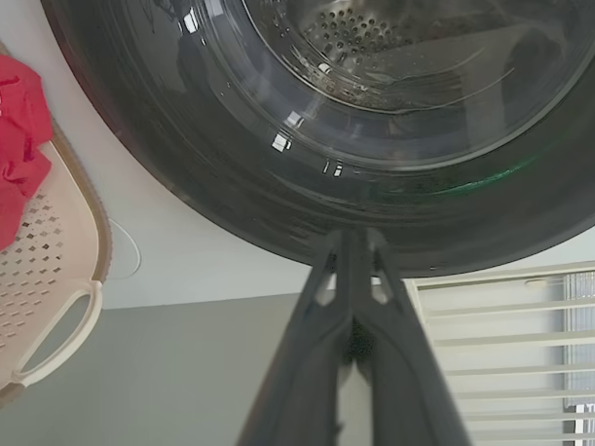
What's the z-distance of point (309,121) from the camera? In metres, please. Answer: 0.432 metres
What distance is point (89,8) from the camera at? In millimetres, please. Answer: 353 millimetres
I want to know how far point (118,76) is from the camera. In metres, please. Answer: 0.380 metres
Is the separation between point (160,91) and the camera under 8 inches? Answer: no
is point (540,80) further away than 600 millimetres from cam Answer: no
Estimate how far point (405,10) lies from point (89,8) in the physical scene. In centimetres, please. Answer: 23.7 centimetres
